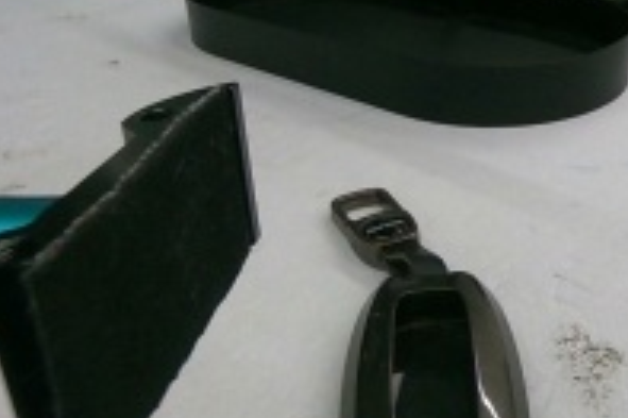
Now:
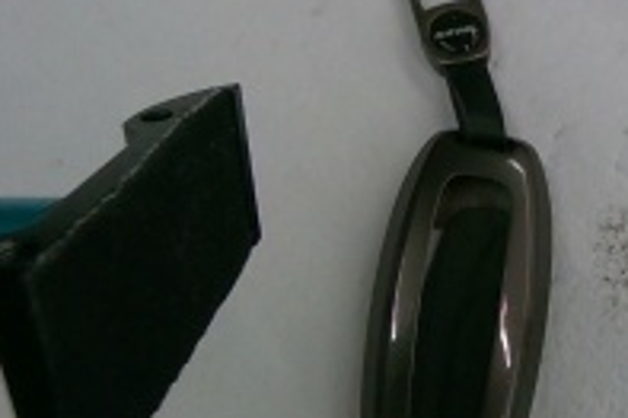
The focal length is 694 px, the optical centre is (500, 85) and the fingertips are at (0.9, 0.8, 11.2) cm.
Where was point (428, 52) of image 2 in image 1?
[363, 250]
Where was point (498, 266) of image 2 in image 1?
[467, 353]
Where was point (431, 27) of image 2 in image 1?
[363, 228]
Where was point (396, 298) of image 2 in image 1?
[366, 381]
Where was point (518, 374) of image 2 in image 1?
out of view
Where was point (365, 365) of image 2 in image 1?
out of view
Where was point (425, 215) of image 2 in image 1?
[384, 327]
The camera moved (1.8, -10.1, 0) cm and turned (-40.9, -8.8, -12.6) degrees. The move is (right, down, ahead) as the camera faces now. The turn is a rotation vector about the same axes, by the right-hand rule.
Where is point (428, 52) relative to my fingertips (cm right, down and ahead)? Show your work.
Same point in image 1: (363, 250)
Lens distortion: small
Without the rotation = (363, 250) rotated by (40.9, 8.8, 12.6) degrees = (491, -298)
Shift in y = -298 - 52 = -350 px
Pixels from centre = -298 - 85 = -383 px
Depth = (focal length × move down - pixels from centre × move ahead) / shift = (694 × (-10.1) - (-383) × 0) / (-350) = (-7009.4 - 0) / (-350) = -7009.4 / (-350) = 20.0 cm
Right of the camera = (x - centre x) × depth / focal length = (428 - 500) × 20.0 / 694 = -2.1 cm
Down from the camera = (y - centre y) × depth / focal length = (52 - 85) × 20.0 / 694 = -1.0 cm
Offset = (right, down, depth) - fingertips = (-2.1, -1.0, 20.0) - (0.9, 0.8, 11.2) = (-3.0, -1.8, 8.8) cm
Between the fingers? no
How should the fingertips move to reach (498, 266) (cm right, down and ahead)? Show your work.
Same point in image 1: (467, 353)
Lens distortion: small
Without the rotation = (467, 353) rotated by (40.9, 8.8, 12.6) degrees = (577, -163)
Shift in y = -163 - 266 = -429 px
Pixels from centre = -163 - 85 = -248 px
Depth = (focal length × move down - pixels from centre × move ahead) / shift = (694 × (-10.1) - (-248) × 0) / (-429) = (-7009.4 - 0) / (-429) = -7009.4 / (-429) = 16.3 cm
Right of the camera = (x - centre x) × depth / focal length = (498 - 500) × 16.3 / 694 = 0.0 cm
Down from the camera = (y - centre y) × depth / focal length = (266 - 85) × 16.3 / 694 = 4.3 cm
Offset = (right, down, depth) - fingertips = (0.0, 4.3, 16.3) - (0.9, 0.8, 11.2) = (-0.9, 3.5, 5.1) cm
Between the fingers? no
